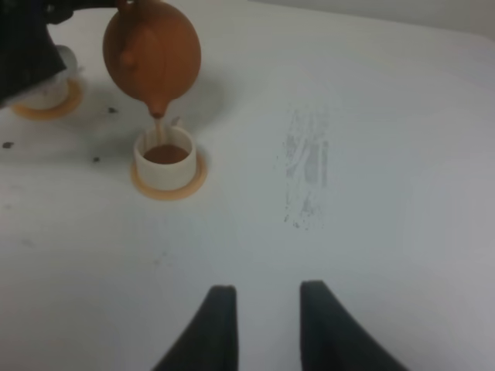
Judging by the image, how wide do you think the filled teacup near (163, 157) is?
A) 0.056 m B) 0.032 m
A)

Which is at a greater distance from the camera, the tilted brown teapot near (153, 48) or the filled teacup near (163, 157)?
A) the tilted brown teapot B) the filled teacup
B)

